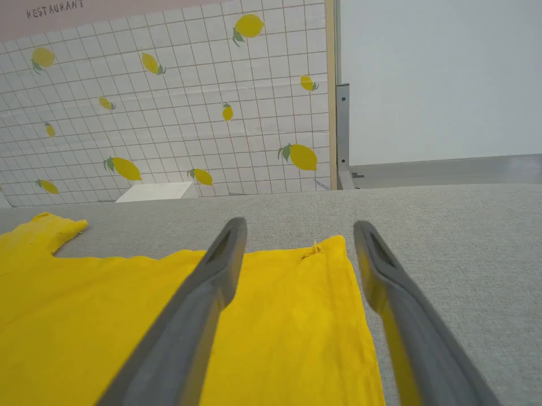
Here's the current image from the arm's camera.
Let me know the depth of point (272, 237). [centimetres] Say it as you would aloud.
twenty-nine centimetres

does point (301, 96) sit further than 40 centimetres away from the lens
yes

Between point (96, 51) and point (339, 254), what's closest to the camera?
point (339, 254)

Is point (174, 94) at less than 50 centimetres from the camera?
no

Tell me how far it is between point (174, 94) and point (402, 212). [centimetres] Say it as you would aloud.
seventy-three centimetres

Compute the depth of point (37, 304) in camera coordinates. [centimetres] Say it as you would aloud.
twenty-five centimetres

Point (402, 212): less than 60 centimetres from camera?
yes

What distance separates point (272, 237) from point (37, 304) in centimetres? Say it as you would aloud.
twenty-one centimetres

